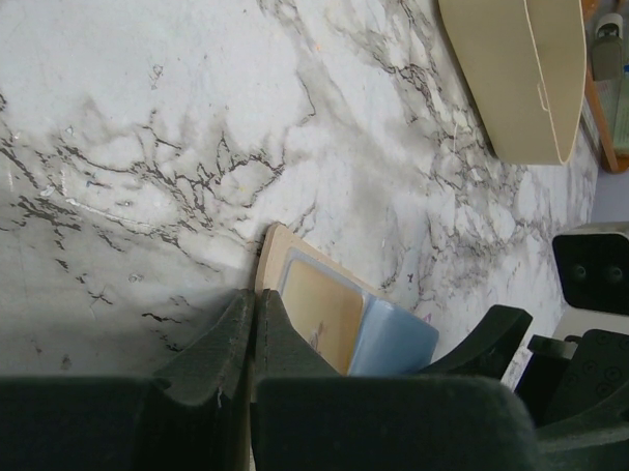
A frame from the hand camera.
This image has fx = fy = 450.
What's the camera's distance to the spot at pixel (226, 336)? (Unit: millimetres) 98mm
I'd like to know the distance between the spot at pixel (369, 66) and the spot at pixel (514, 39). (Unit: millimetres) 87mm
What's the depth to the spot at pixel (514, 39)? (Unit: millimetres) 234mm
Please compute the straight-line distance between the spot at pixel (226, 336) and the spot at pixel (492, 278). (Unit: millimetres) 317mm
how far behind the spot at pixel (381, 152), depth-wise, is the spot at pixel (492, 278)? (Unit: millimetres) 156mm
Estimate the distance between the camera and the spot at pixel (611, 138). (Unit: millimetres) 727mm
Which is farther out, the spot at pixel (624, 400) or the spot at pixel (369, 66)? the spot at pixel (369, 66)
